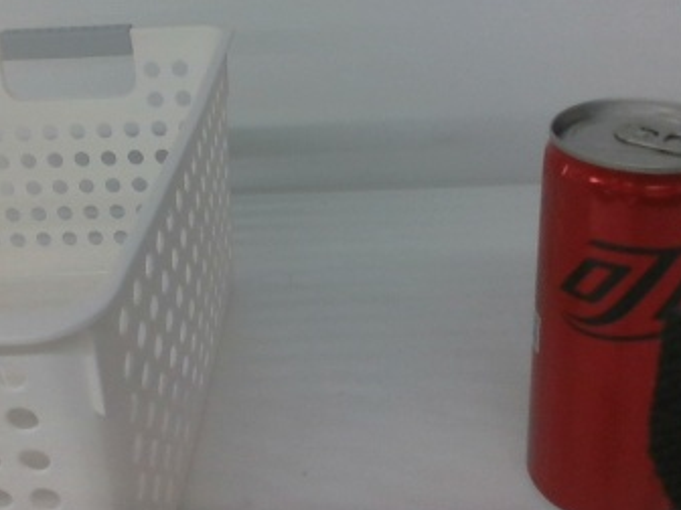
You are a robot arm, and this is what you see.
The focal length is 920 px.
What left-right shift would put the TCP in line with the can at column 631, row 310? Measure in cm. Positive means right.

+11.3

In this wrist-cam shot, is the dustbin at column 13, row 251 on the left or the right side of the fingers?

left

In the approach direction, what's the distance between the fingertips and the can at column 631, row 310? Measure in cm.

15.3

